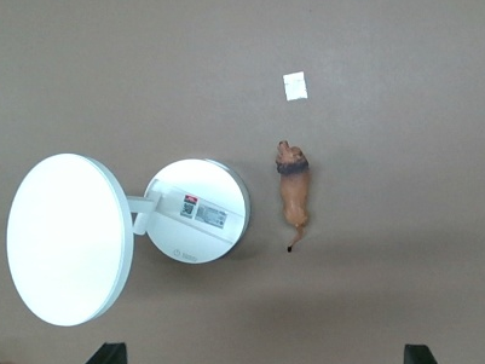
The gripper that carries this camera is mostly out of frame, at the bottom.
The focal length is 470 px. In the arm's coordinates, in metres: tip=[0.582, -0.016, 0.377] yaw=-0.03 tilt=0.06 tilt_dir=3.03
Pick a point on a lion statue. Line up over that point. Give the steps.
Lion statue: at (295, 190)
Going straight down, the gripper lands at: (309, 203)
Offset right in the image: about -0.011 m
Offset up in the image: about 0.022 m
Image right, in the arm's axes = (cos(yaw), sin(yaw)) = (cos(-0.03), sin(-0.03)) = (1.000, -0.030)
Image up, in the arm's axes = (-sin(yaw), cos(yaw)) = (0.030, 1.000)
Move = offset right * image right + offset up * image up = -0.011 * (1.000, -0.030) + 0.022 * (0.030, 1.000) = (-0.010, 0.022) m
Target = tip + move = (0.582, -0.016) + (-0.010, 0.022) = (0.572, 0.006) m
Length of the move = sqrt((-0.010)^2 + 0.022^2) = 0.024 m
Lined up to begin with (within 0.02 m)? 0.024 >= 0.02, so no
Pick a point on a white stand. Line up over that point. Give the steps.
White stand: at (194, 211)
Going straight down, the gripper lands at: (309, 203)
Offset right in the image: about -0.128 m
Offset up in the image: about -0.003 m
Image right, in the arm's axes = (cos(yaw), sin(yaw)) = (cos(-0.03), sin(-0.03)) = (1.000, -0.030)
Image up, in the arm's axes = (-sin(yaw), cos(yaw)) = (0.030, 1.000)
Move = offset right * image right + offset up * image up = -0.128 * (1.000, -0.030) + (-0.003) * (0.030, 1.000) = (-0.128, 0.001) m
Target = tip + move = (0.582, -0.016) + (-0.128, 0.001) = (0.454, -0.015) m
Length of the move = sqrt((-0.128)^2 + 0.001^2) = 0.128 m
Lined up to begin with (within 0.02 m)? 0.128 >= 0.02, so no
